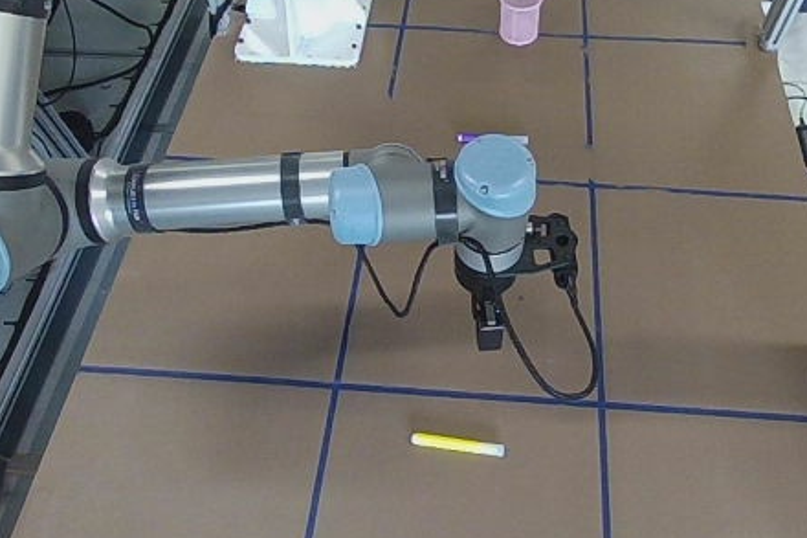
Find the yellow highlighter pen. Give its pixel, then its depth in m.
(430, 441), 0.971 m
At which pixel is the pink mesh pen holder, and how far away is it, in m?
(519, 13), 1.383 m
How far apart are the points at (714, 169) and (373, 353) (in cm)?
70.7
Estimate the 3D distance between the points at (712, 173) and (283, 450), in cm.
87.6
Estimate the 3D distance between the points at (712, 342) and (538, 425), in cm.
31.1
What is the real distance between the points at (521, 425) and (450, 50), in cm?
79.9
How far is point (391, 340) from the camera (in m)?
1.066
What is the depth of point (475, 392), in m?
1.018
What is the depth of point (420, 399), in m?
1.014
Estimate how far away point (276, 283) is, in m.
1.123
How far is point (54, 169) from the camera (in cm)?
70.5
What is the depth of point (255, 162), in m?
0.745
